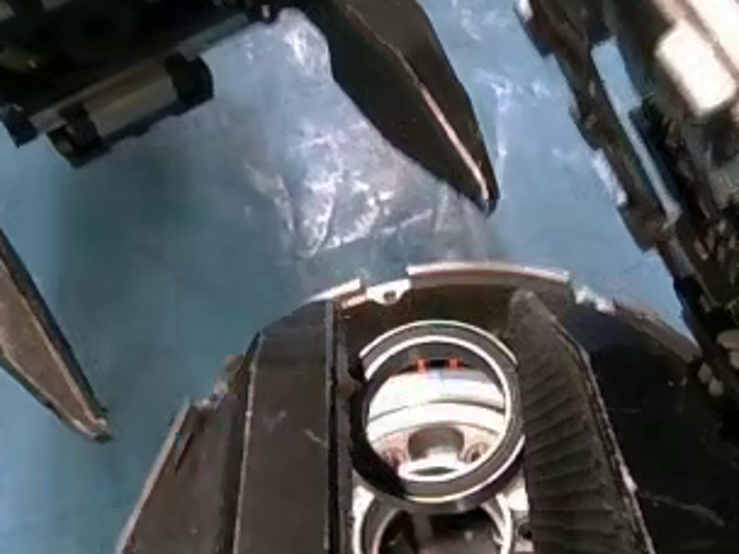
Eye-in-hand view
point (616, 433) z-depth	7.2 centimeters
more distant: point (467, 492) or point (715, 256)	point (467, 492)
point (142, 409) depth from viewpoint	19.5 centimeters
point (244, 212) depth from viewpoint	23.0 centimeters
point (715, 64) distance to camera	7.5 centimeters
